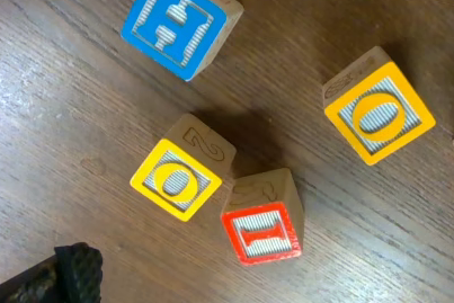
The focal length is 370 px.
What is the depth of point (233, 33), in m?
0.156
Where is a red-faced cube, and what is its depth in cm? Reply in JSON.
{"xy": [264, 214], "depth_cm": 15.5}
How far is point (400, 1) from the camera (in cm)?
14.4
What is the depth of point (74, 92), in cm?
17.4
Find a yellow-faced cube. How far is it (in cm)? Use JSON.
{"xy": [376, 110], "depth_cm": 13.2}
